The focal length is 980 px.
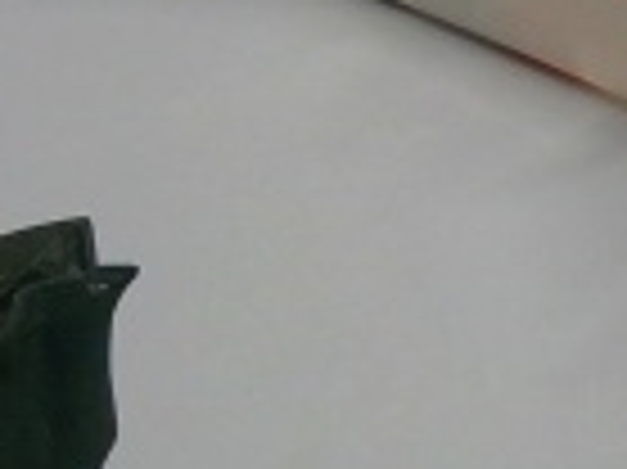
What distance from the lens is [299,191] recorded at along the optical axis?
31.9 cm

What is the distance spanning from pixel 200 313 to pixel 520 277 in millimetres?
92

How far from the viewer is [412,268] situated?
0.288 m

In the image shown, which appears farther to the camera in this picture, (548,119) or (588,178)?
(548,119)

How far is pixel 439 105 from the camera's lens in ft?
1.222

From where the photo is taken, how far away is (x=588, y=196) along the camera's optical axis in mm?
326

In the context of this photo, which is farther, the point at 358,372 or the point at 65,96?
the point at 65,96

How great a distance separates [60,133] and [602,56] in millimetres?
201

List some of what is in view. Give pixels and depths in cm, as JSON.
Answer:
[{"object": "snack tray", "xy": [588, 29], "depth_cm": 37.3}]

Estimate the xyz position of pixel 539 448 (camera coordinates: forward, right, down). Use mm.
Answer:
(230, 54, 52)

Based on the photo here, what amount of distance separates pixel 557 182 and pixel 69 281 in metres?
0.269

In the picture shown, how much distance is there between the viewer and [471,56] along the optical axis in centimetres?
41.0

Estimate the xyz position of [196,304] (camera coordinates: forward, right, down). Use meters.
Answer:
(0.271, -0.030, 0.019)

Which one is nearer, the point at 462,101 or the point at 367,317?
the point at 367,317

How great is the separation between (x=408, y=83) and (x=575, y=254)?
120 millimetres

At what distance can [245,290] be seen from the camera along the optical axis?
27.7 cm

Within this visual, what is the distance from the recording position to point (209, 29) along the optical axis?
0.415 meters

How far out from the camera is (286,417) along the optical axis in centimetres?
23.8
